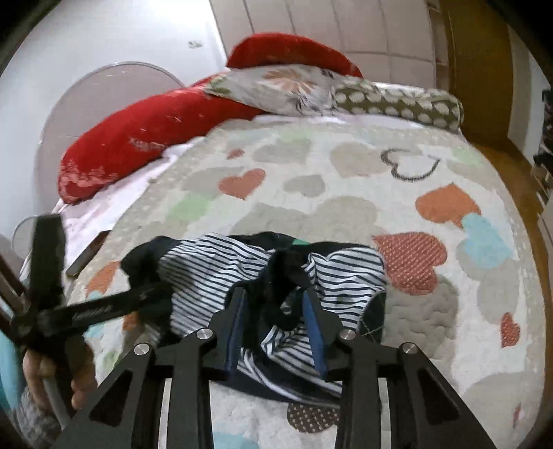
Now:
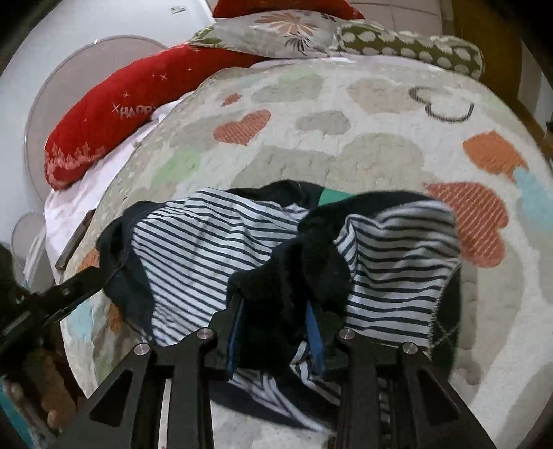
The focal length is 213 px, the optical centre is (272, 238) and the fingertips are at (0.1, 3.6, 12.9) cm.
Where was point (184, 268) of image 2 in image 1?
[195, 288]
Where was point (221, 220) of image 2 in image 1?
[223, 256]
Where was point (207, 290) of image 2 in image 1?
[211, 302]
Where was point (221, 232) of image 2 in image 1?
[222, 264]
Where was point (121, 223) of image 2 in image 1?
[148, 254]
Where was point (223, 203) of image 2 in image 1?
[224, 245]
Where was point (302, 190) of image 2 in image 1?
[280, 239]
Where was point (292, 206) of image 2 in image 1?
[272, 250]
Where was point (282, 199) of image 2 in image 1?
[265, 244]
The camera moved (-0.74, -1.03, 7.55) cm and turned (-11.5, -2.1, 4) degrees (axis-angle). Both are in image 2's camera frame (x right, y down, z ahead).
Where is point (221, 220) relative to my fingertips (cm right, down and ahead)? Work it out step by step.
In image 1: (223, 256)
Lens distortion: small
Without the rotation = (223, 256) rotated by (11.5, 2.1, -4) degrees = (231, 216)
Shift in x = 231 - 221 = 10 px
Pixels from centre = 231 - 272 = -41 px
Depth = (focal length · move right - pixels from centre · move ahead) / shift = (213 · (-0.74) - (-41) · 7.55) / 10 = (-157.62 - (-309.55)) / 10 = 151.93 / 10 = 15.2 cm
Right of the camera ≈ -3.8 cm
Down from the camera ≈ -1.3 cm
Offset = (right, down, depth) - fingertips = (-3.8, -1.3, 15.2) - (0.1, 3.6, 12.9) = (-3.9, -4.9, 2.3) cm
Would closing now pinch that exact spot? no
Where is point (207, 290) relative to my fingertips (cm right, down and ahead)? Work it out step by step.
In image 1: (211, 302)
Lens distortion: too large to triangulate
Depth ≈ 14.0 cm
Right of the camera ≈ -4.6 cm
Down from the camera ≈ 3.6 cm
Offset = (right, down, depth) - fingertips = (-4.6, 3.6, 14.0) - (0.1, 3.6, 12.9) = (-4.7, 0.0, 1.1) cm
Would closing now pinch that exact spot? maybe
